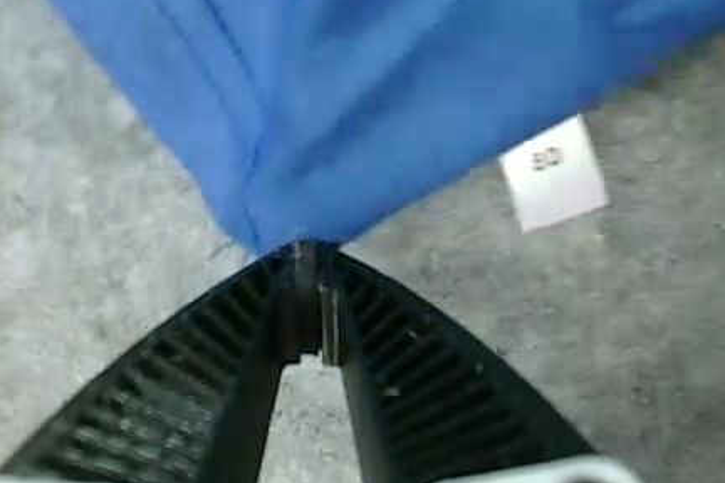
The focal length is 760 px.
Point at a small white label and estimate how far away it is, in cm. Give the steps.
Pixel: (554, 173)
Endpoints: (509, 189), (596, 159)
Span in the image = sqrt((596 - 509)^2 + (189 - 159)^2) = 92 px
Actual span: about 1.7 cm
Distance = focal length * actual span / span in the image = 760 * 1.7 / 92 = 14.0 cm
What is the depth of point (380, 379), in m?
0.094
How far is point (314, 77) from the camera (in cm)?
13.6
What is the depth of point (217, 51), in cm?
13.7
